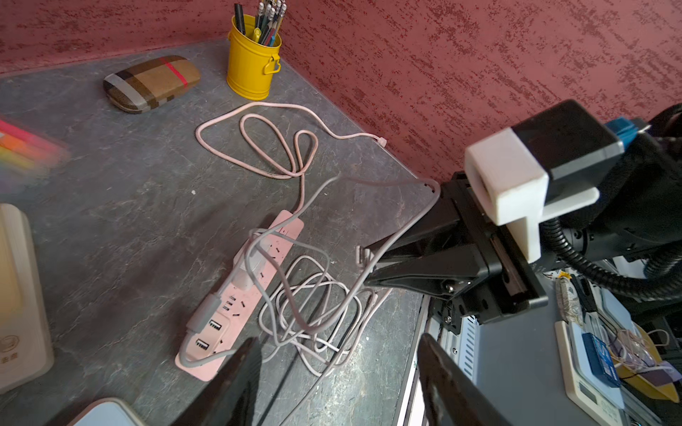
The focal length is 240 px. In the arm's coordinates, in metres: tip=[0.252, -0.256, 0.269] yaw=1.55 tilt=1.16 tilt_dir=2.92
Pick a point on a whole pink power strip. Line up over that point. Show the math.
Whole pink power strip: pixel (218, 334)
Spot straight below the gripper: (245, 384)
Gap right in the picture ≈ -0.042 m
Gap up in the picture ≈ 0.042 m
Picture right, in the arm's axes = (cos(yaw), sin(yaw)) = (cos(1.55), sin(1.55)) = (0.021, 1.000)
Picture up, in the arm's axes = (-sin(yaw), cos(yaw)) = (-1.000, 0.021)
Move = gap right · picture right + gap up · picture up = -0.042 · (0.021, 1.000) + 0.042 · (-1.000, 0.021) = (-0.043, -0.041) m
New position = tip + move = (0.252, -0.256) + (-0.043, -0.041) = (0.209, -0.297) m
Distance to move = √((-0.043)² + (-0.041)²) = 0.059 m
Lined up before the move (within 0.02 m)? 0.059 ≥ 0.02, so no
